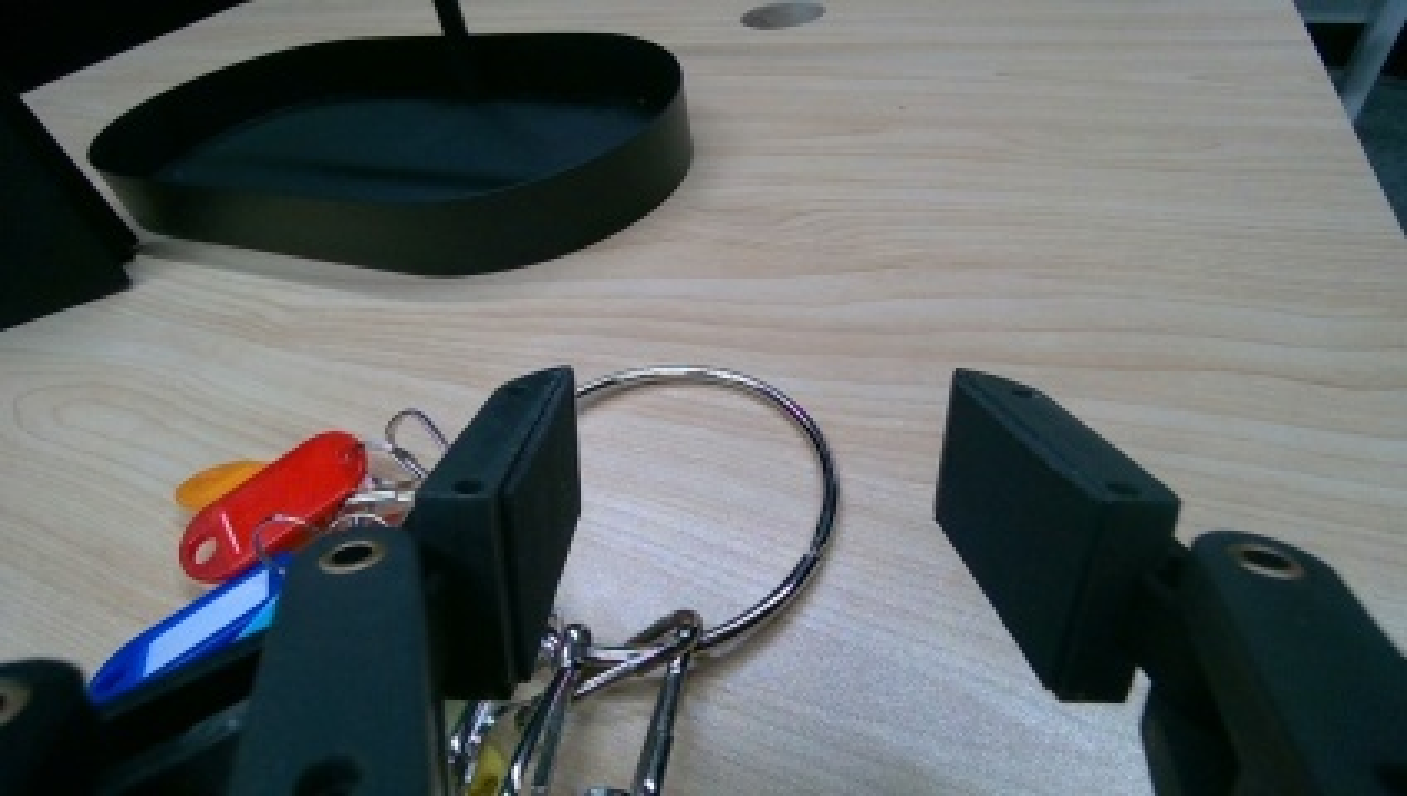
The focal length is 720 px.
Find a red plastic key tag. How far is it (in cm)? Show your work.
Location: (306, 485)
Endpoints: (188, 568), (364, 451)
Size in the image = √((364 − 188)² + (568 − 451)²) = 211 px
Physical size ≈ 4.7 cm
Depth = focal length × physical size ÷ size in the image = 720 × 4.7 ÷ 211 = 16.0 cm
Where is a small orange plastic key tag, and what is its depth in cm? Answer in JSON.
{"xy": [217, 479], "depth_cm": 18.8}
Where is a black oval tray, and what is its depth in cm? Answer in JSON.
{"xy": [433, 157], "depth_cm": 33.2}
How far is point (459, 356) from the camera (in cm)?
22.4
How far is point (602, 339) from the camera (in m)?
0.220
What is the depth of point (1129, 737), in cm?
12.2
